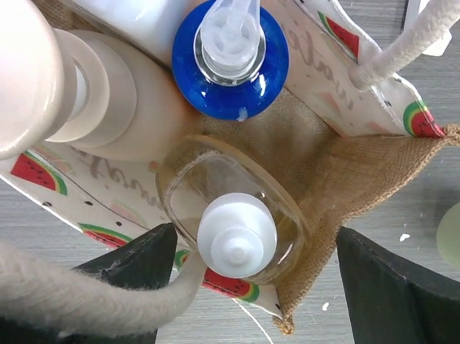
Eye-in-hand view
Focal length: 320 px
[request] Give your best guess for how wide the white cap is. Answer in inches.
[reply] 1.2 inches
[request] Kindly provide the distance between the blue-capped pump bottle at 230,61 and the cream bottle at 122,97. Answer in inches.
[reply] 2.1 inches
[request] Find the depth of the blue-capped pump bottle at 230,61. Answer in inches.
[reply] 4.2 inches
